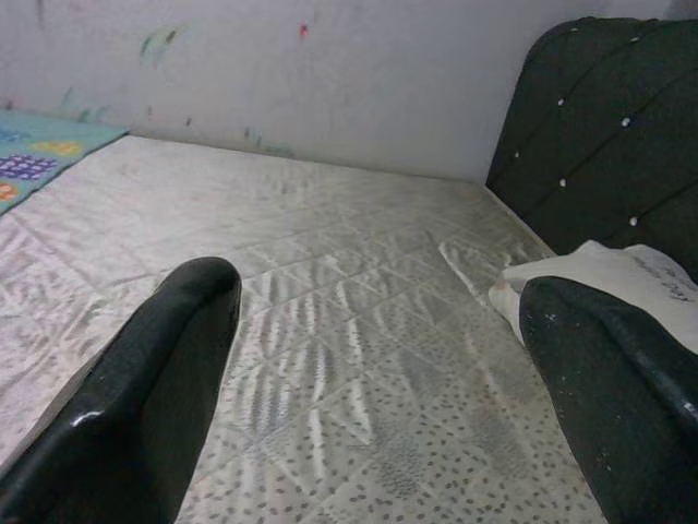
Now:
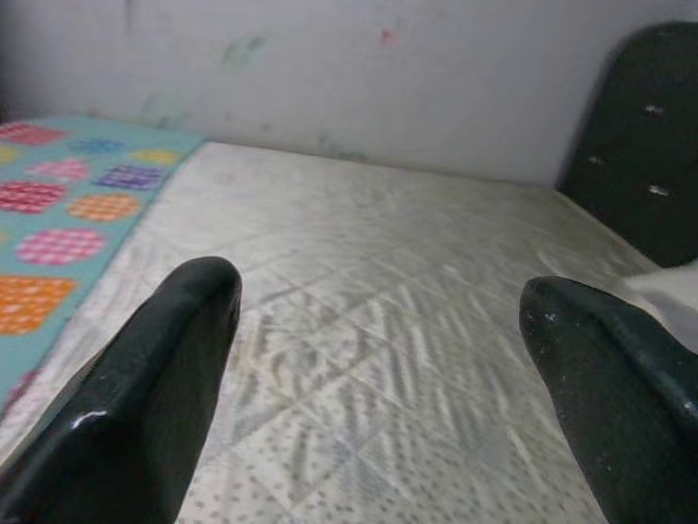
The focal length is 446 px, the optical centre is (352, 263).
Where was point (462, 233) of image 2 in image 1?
[363, 225]
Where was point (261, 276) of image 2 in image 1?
[119, 262]
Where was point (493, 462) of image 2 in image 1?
[283, 443]
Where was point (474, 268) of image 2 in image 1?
[359, 258]
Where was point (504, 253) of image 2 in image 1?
[399, 245]
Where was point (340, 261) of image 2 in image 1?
[214, 249]
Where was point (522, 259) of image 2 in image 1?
[417, 250]
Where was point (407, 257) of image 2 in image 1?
[289, 246]
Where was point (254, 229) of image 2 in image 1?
[135, 218]
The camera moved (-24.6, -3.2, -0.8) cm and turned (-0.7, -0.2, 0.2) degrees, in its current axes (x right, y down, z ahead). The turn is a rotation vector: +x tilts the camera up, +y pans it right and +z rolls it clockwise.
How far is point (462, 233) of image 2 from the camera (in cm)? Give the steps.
Same point in image 1: (363, 225)
Lens distortion: small
With the camera's turn undone = (363, 225) rotated by (0.7, 0.2, -0.2) degrees = (364, 219)
Disparity in x = 364 - 462 = -98 px
Pixels from centre = 364 - 352 = 12 px
Depth = (focal length · move right - pixels from centre · move ahead) / disparity = (446 · (-24.6) - 12 · (-0.8)) / (-98) = (-10971.6 - (-9.6)) / (-98) = -10962 / (-98) = 111.9 cm
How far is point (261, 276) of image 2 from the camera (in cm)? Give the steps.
Same point in image 1: (119, 262)
Lens distortion: small
With the camera's turn undone = (119, 262) rotated by (0.7, 0.2, -0.2) degrees = (121, 257)
Disparity in x = 121 - 261 = -140 px
Pixels from centre = 121 - 352 = -231 px
Depth = (focal length · move right - pixels from centre · move ahead) / disparity = (446 · (-24.6) - (-231) · (-0.8)) / (-140) = (-10971.6 - 184.8) / (-140) = -11156.4 / (-140) = 79.7 cm
